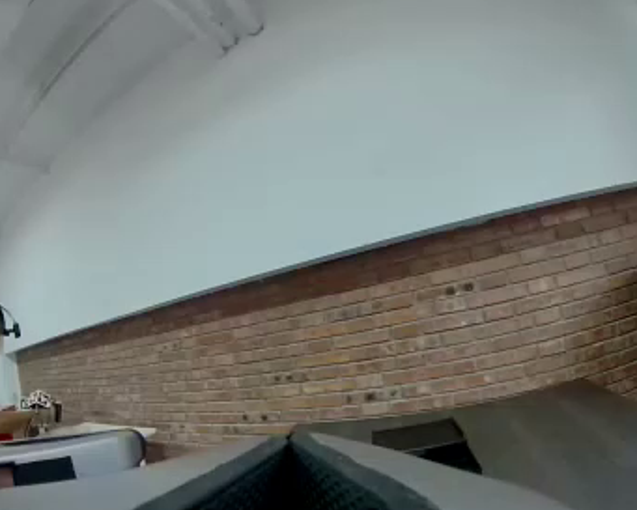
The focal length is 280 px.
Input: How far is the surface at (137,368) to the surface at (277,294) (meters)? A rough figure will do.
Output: roughly 1.09 m
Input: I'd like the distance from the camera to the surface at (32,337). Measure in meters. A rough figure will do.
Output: roughly 1.79 m
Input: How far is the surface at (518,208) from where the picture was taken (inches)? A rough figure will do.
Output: roughly 35 in
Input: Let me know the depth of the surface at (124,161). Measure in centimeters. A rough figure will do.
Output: roughly 159 cm
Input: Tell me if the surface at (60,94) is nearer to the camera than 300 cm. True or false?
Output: true
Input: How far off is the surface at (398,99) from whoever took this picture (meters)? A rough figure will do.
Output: roughly 1.09 m
